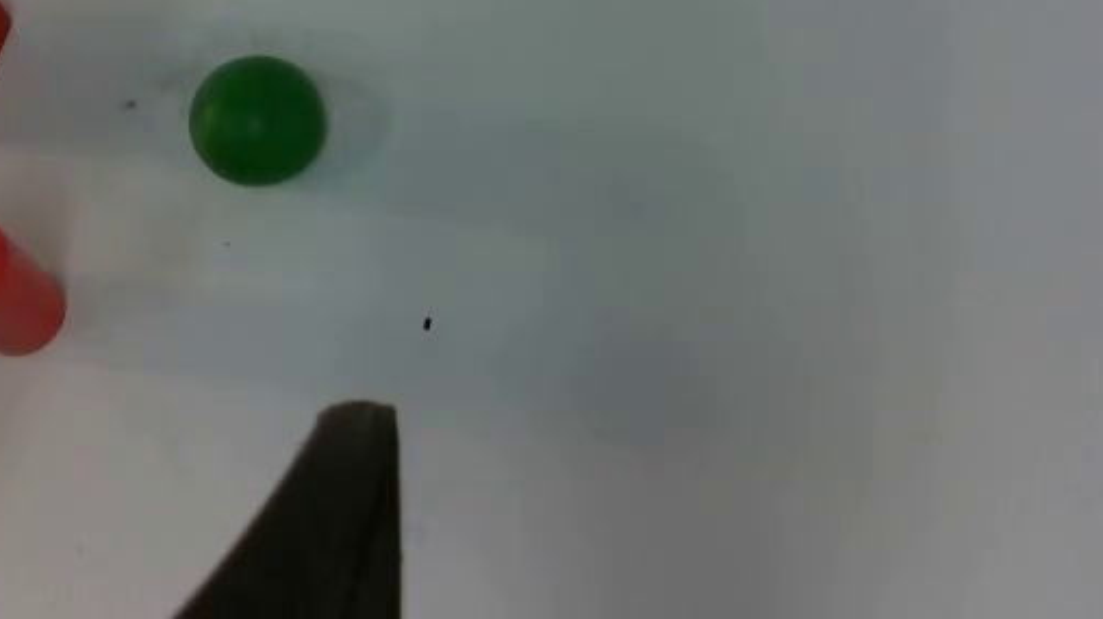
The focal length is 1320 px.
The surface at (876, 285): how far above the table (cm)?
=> Relative to the table, the height of the surface at (876, 285) is 0.0 centimeters.
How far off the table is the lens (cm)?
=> The camera is 41.9 centimeters above the table.
